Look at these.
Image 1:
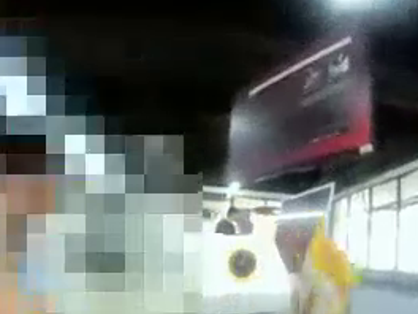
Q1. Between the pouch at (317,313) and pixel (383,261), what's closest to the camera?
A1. The pouch at (317,313), it seems.

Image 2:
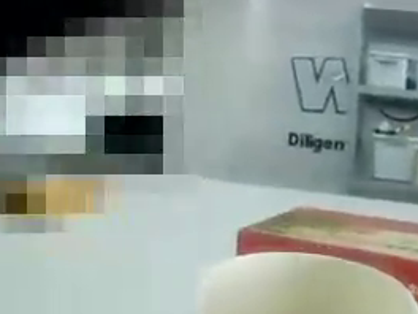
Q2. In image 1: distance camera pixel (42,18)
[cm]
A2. I'd say 242 cm.

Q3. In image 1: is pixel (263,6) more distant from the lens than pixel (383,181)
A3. No.

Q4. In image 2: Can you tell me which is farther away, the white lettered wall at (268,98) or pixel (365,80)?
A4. The white lettered wall at (268,98) sits farther back.

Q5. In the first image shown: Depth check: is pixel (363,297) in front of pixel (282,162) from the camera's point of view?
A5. No.

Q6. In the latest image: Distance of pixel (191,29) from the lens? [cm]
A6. Roughly 281 cm.

